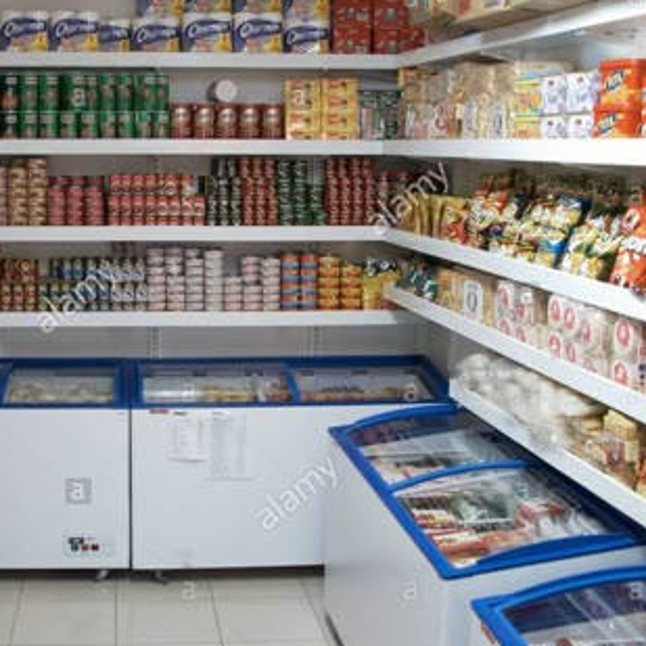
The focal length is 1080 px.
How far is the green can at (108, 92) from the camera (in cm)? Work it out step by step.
Opposite edges: (107, 74), (107, 111)
Real span ≈ 16.5 cm
Span in pixels = 111 - 74 = 37 px
Distance = focal length · real span / span in pixels = 1080 · 16.5 / 37 = 481.6 cm
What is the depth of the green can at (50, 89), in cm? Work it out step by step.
Opposite edges: (49, 72), (49, 111)
Real span ≈ 17.4 cm
Span in pixels = 111 - 72 = 39 px
Distance = focal length · real span / span in pixels = 1080 · 17.4 / 39 = 481.8 cm
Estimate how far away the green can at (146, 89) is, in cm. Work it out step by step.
Opposite edges: (145, 73), (144, 110)
Real span ≈ 17.0 cm
Span in pixels = √((145 - 144)² + (110 - 73)²) = 37 px
Distance = focal length · real span / span in pixels = 1080 · 17.0 / 37 = 496.2 cm
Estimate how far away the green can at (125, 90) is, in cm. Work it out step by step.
Opposite edges: (125, 73), (125, 111)
Real span ≈ 16.9 cm
Span in pixels = 111 - 73 = 38 px
Distance = focal length · real span / span in pixels = 1080 · 16.9 / 38 = 480.3 cm
